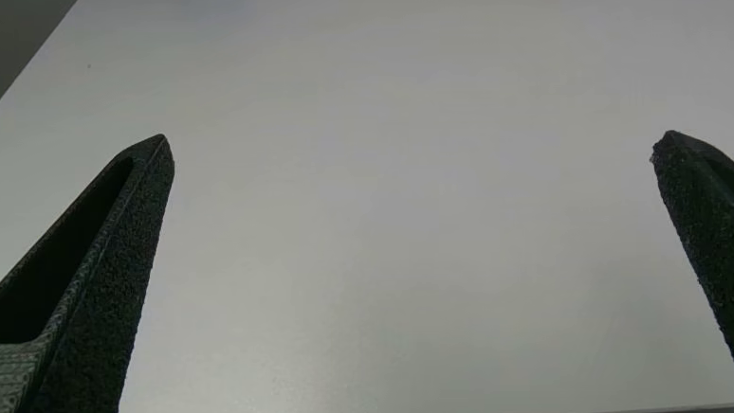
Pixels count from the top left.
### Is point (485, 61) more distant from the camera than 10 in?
yes

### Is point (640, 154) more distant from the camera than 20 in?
no

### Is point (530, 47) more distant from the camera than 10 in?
yes

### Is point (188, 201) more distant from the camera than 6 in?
yes

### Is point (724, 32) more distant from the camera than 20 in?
no

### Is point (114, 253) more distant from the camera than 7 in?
no

